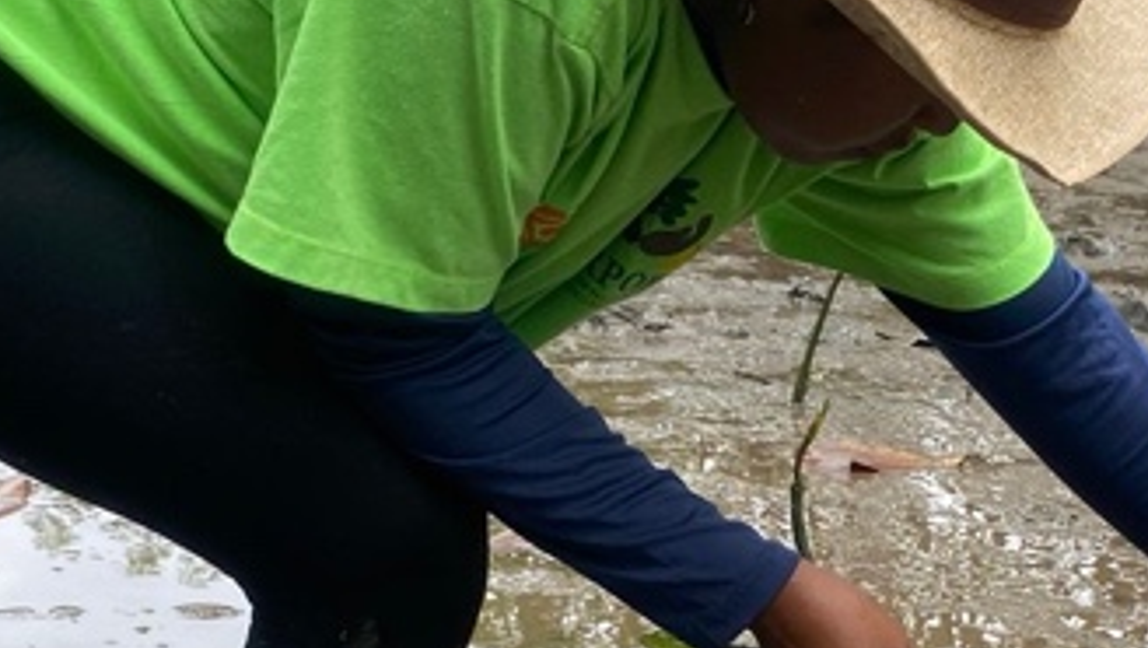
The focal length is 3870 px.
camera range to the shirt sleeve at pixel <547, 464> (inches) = 75.1
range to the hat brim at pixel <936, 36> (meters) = 1.750
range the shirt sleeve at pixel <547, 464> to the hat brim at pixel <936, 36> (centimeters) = 30.5
